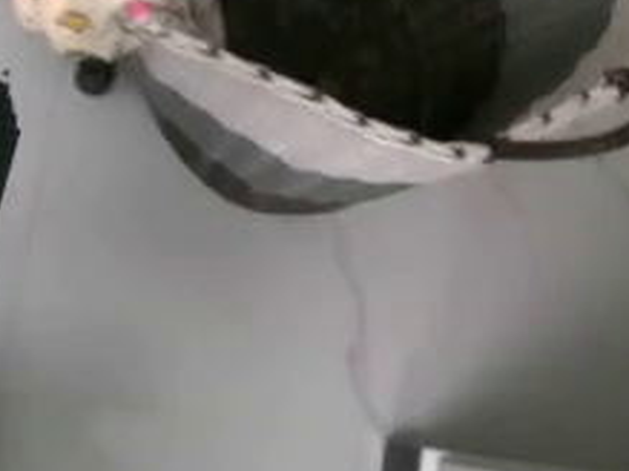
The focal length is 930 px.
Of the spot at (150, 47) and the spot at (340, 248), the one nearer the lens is the spot at (150, 47).
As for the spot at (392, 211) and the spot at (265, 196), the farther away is the spot at (392, 211).
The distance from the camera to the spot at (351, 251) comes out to 105.2cm.
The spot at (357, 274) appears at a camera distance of 105.0cm.
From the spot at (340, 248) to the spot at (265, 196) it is 16.0cm.
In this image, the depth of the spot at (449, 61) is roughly 102.1cm.
